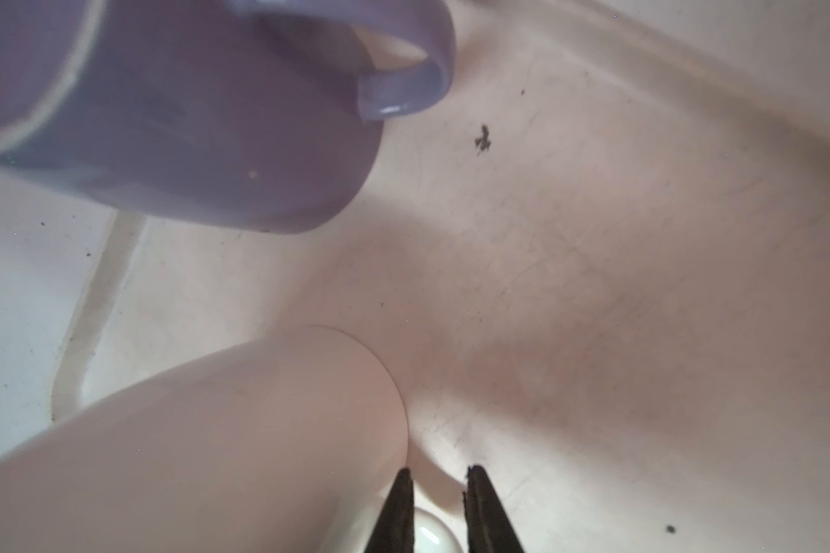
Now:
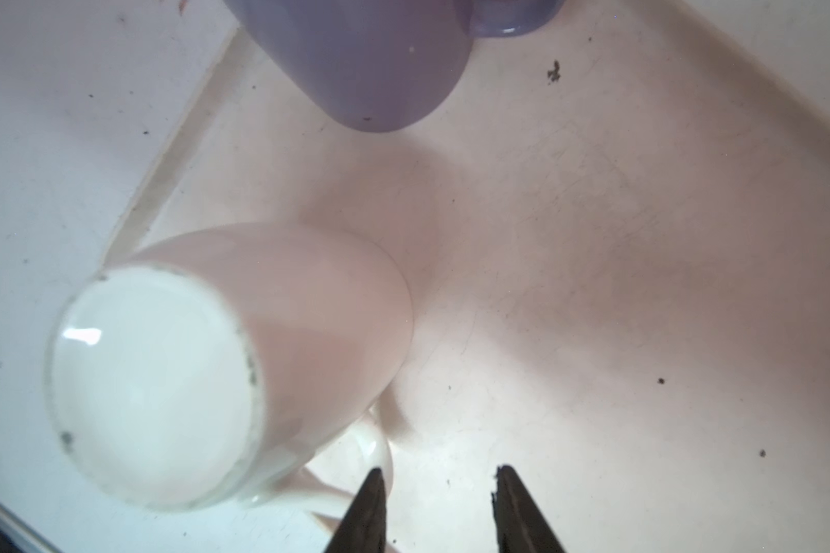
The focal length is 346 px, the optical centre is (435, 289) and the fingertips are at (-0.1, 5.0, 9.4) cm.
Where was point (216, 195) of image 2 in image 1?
[149, 315]
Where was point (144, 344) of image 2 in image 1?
out of view
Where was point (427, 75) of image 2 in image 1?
[312, 179]
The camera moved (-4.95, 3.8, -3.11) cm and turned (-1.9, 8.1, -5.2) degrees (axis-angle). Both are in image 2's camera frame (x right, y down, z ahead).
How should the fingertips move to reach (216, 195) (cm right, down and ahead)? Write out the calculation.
Match in image 1: (149, 315)
Lens distortion: small
Corrected for the turn = (149, 315) rotated by (1.9, -8.1, 5.2) degrees = (55, 274)
Parallax in x = 55 − 216 = -161 px
Pixels from centre = 55 − 435 = -380 px
Depth = (focal length × move right − pixels from centre × move ahead) ÷ parallax = (346 × (-4.95) − (-380) × (-3.11)) ÷ (-161) = (-1712.7 − 1181.8) ÷ (-161) = -2894.5 ÷ (-161) = 18.0 cm
Right of the camera ≈ -11.4 cm
Down from the camera ≈ -4.6 cm
From the fingertips = (right, down, depth) − fingertips = (-11.4, -4.6, 18.0) − (-0.1, 5.0, 9.4) = (-11.3, -9.6, 8.6) cm
Would closing now pinch that exact spot? no
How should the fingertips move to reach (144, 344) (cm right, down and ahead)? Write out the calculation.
Match in image 1: out of view, so can't triangulate
Depth by eye ≈ 7.5 cm
Right of the camera = (x − centre x) × depth ÷ focal length = (144 − 435) × 7.5 ÷ 346 = -6.3 cm
Down from the camera = (y − centre y) × depth ÷ focal length = (344 − 289) × 7.5 ÷ 346 = 1.2 cm
From the fingertips = (right, down, depth) − fingertips = (-6.3, 1.2, 7.5) − (-0.1, 5.0, 9.4) = (-6.2, -3.8, -1.9) cm
Would closing now pinch that exact spot? no
